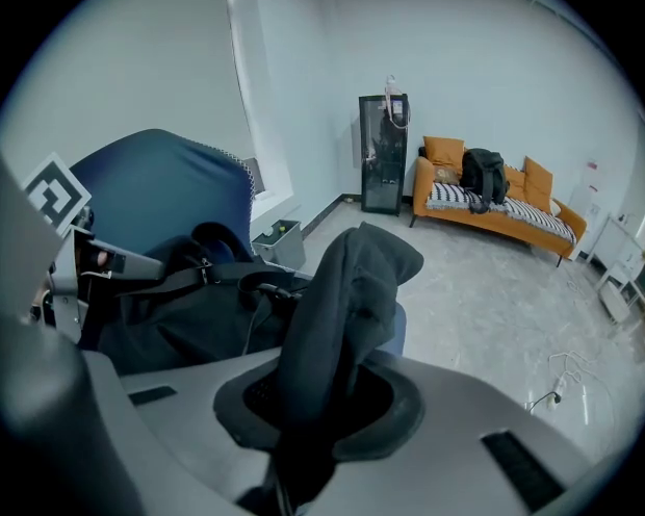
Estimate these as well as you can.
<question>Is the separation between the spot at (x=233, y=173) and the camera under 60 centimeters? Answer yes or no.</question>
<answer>yes</answer>
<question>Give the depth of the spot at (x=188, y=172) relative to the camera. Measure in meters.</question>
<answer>0.225 meters from the camera.</answer>
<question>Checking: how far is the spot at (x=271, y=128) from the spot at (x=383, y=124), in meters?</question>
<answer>I get 0.844 meters.</answer>
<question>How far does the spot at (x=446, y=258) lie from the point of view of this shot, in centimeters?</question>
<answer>It's about 88.2 centimeters away.</answer>
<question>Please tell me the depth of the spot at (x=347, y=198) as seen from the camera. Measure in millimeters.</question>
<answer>Maybe 1765 millimeters.</answer>
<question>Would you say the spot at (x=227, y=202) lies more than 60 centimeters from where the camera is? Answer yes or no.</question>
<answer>no</answer>
